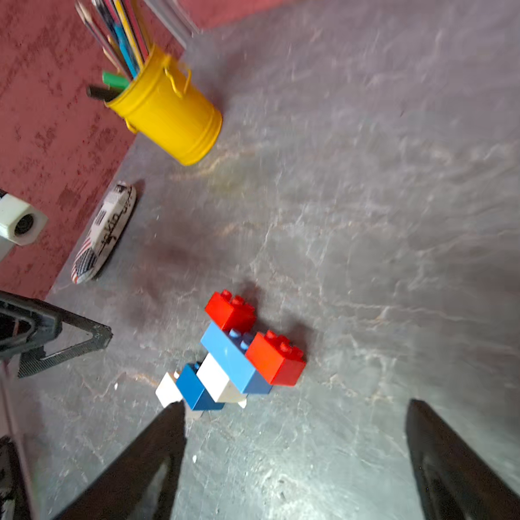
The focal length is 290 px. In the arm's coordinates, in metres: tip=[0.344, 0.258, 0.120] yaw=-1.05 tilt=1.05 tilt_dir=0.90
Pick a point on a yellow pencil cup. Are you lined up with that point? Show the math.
Yellow pencil cup: pixel (169, 118)
Where the gripper would land if lowered vertically: (393, 420)
Error right in the image ≈ -0.212 m
Error up in the image ≈ 0.311 m
Image right, in the arm's axes = (cos(yaw), sin(yaw)) = (cos(-1.05), sin(-1.05)) = (0.498, -0.867)
Image up, in the arm's axes = (-sin(yaw), cos(yaw)) = (0.867, 0.498)
Move = error right × image right + error up × image up = -0.212 × (0.498, -0.867) + 0.311 × (0.867, 0.498) = (0.164, 0.339) m
Goal = tip + move = (0.344, 0.258) + (0.164, 0.339) = (0.508, 0.597) m
Distance to move = √(0.164² + 0.339²) = 0.377 m
Lined up (within 0.02 m)? 0.377 ≥ 0.02, so no
